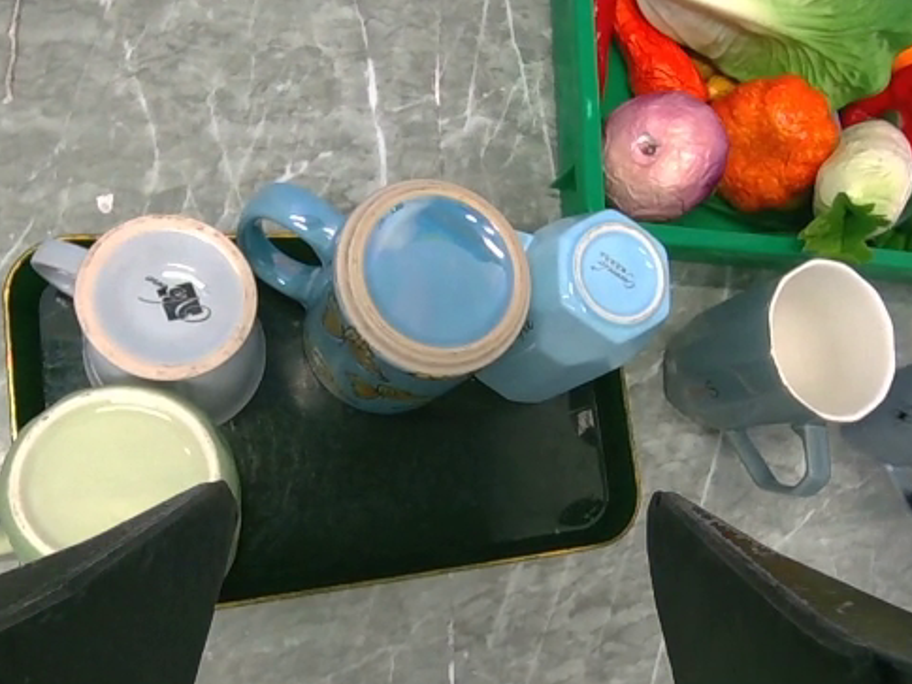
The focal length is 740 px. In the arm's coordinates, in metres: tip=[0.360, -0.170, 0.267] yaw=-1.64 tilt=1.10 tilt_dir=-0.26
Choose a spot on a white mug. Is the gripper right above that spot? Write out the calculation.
White mug: at (161, 289)
Going straight down, the gripper lands at: (288, 532)
Error right in the picture ≈ -0.065 m
Error up in the picture ≈ 0.091 m
Picture right, in the arm's axes = (cos(yaw), sin(yaw)) = (cos(-1.64), sin(-1.64)) = (-0.069, -0.998)
Picture up, in the arm's axes = (-sin(yaw), cos(yaw)) = (0.998, -0.069)
Move = error right × picture right + error up × picture up = -0.065 × (-0.069, -0.998) + 0.091 × (0.998, -0.069) = (0.095, 0.059) m
Target = tip + move = (0.360, -0.170) + (0.095, 0.059) = (0.455, -0.111) m
Length of the move = √(0.095² + 0.059²) = 0.112 m
Lined up (within 0.02 m)? 0.112 ≥ 0.02, so no
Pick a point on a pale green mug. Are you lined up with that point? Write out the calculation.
Pale green mug: at (106, 453)
Going straight down, the gripper lands at: (288, 532)
Error right in the picture ≈ -0.079 m
Error up in the picture ≈ 0.025 m
Picture right, in the arm's axes = (cos(yaw), sin(yaw)) = (cos(-1.64), sin(-1.64)) = (-0.069, -0.998)
Picture up, in the arm's axes = (-sin(yaw), cos(yaw)) = (0.998, -0.069)
Move = error right × picture right + error up × picture up = -0.079 × (-0.069, -0.998) + 0.025 × (0.998, -0.069) = (0.030, 0.077) m
Target = tip + move = (0.360, -0.170) + (0.030, 0.077) = (0.390, -0.093) m
Length of the move = √(0.030² + 0.077²) = 0.083 m
Lined up (within 0.02 m)? 0.083 ≥ 0.02, so no
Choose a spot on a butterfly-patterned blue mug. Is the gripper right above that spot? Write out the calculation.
Butterfly-patterned blue mug: at (417, 293)
Going straight down, the gripper lands at: (288, 532)
Error right in the picture ≈ 0.031 m
Error up in the picture ≈ 0.092 m
Picture right, in the arm's axes = (cos(yaw), sin(yaw)) = (cos(-1.64), sin(-1.64)) = (-0.069, -0.998)
Picture up, in the arm's axes = (-sin(yaw), cos(yaw)) = (0.998, -0.069)
Move = error right × picture right + error up × picture up = 0.031 × (-0.069, -0.998) + 0.092 × (0.998, -0.069) = (0.090, -0.037) m
Target = tip + move = (0.360, -0.170) + (0.090, -0.037) = (0.450, -0.207) m
Length of the move = √(0.090² + (-0.037)²) = 0.097 m
Lined up (within 0.02 m)? 0.097 ≥ 0.02, so no
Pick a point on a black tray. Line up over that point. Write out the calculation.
Black tray: at (475, 477)
Going straight down, the gripper lands at: (288, 532)
Error right in the picture ≈ 0.101 m
Error up in the picture ≈ 0.033 m
Picture right, in the arm's axes = (cos(yaw), sin(yaw)) = (cos(-1.64), sin(-1.64)) = (-0.069, -0.998)
Picture up, in the arm's axes = (-sin(yaw), cos(yaw)) = (0.998, -0.069)
Move = error right × picture right + error up × picture up = 0.101 × (-0.069, -0.998) + 0.033 × (0.998, -0.069) = (0.026, -0.103) m
Target = tip + move = (0.360, -0.170) + (0.026, -0.103) = (0.386, -0.273) m
Length of the move = √(0.026² + (-0.103)²) = 0.106 m
Lined up before moving (within 0.02 m)? 0.106 ≥ 0.02, so no
